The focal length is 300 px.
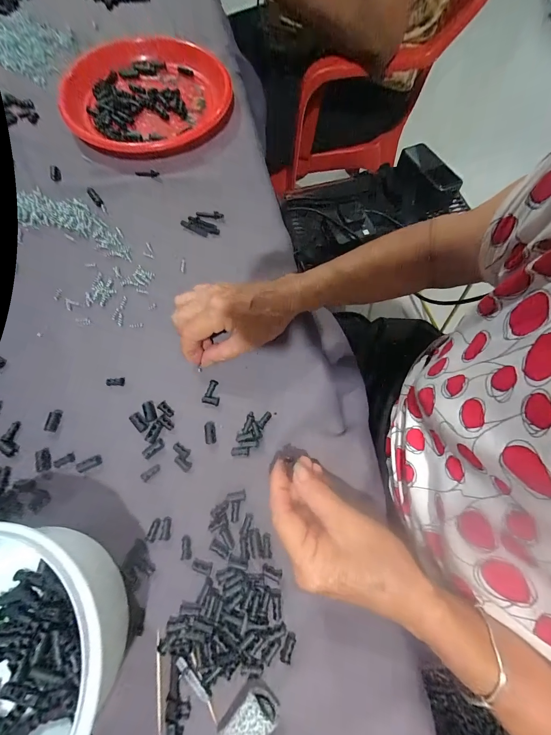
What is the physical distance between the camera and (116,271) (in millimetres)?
339

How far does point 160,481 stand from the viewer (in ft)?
0.89

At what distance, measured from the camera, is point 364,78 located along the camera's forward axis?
0.49 meters

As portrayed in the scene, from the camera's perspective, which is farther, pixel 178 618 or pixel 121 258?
pixel 121 258

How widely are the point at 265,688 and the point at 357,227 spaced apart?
0.59 meters

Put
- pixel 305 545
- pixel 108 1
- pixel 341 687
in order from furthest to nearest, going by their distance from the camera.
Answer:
pixel 108 1 > pixel 341 687 > pixel 305 545

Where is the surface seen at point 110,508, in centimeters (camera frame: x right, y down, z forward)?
(-14.4, 12.3, 26.4)

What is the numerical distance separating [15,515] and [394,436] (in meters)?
0.36

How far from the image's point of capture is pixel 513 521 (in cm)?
20.5

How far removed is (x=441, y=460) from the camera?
275 mm

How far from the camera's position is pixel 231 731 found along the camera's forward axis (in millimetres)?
209

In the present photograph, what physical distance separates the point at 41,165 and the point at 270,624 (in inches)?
22.12

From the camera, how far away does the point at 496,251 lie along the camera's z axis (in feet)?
0.77

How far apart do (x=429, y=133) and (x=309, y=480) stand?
0.80 metres

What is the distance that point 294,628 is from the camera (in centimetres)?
23.8

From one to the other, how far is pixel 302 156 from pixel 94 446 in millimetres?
680

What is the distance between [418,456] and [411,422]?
0.114ft

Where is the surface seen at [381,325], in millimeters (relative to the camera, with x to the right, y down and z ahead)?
(170, -68, 488)

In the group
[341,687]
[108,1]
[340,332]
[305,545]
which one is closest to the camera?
[305,545]

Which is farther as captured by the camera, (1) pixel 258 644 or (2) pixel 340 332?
(2) pixel 340 332

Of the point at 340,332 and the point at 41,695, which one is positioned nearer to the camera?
the point at 41,695

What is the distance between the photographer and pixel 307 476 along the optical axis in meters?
0.23

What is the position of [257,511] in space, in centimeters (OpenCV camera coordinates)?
(-1.6, 12.7, 26.8)
